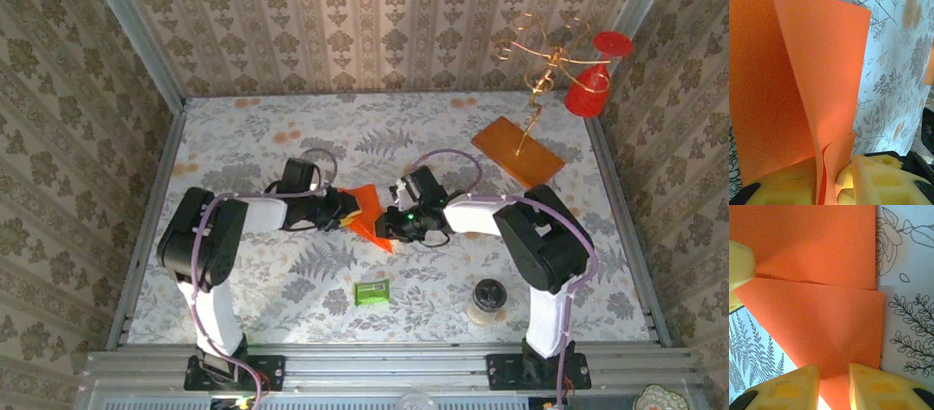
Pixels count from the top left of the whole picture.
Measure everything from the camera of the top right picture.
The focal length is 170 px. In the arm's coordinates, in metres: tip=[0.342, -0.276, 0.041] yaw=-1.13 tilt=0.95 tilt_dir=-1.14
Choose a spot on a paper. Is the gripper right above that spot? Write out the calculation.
Paper: at (781, 85)
Going straight down, the gripper lands at: (808, 148)
Error right in the picture ~ -0.012 m
Error up in the picture ~ 0.045 m
Picture right, in the arm's axes = (cos(yaw), sin(yaw)) = (cos(-1.13), sin(-1.13)) = (0.427, -0.904)
Picture up, in the arm's axes = (-sin(yaw), cos(yaw)) = (0.904, 0.427)
Move = error right * picture right + error up * picture up = -0.012 * (0.427, -0.904) + 0.045 * (0.904, 0.427) = (0.036, 0.030) m
New position = tip + move = (0.342, -0.276) + (0.036, 0.030) = (0.378, -0.246) m
Distance to move = sqrt(0.036**2 + 0.030**2) = 0.047 m
Lined up (within 0.02 m)? 0.047 >= 0.02, so no
